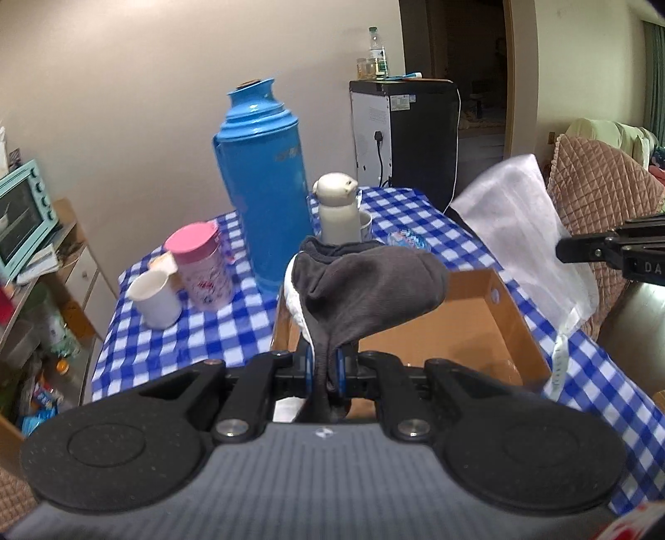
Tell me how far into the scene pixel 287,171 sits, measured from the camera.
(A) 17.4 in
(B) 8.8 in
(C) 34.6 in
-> (A)
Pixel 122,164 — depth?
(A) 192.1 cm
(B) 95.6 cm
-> (B)
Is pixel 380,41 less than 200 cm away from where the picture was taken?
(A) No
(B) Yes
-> (B)
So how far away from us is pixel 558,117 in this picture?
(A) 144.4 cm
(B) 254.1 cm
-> (A)
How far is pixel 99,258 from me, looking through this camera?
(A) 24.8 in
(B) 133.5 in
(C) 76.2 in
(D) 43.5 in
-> (D)
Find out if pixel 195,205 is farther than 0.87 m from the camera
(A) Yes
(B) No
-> (A)
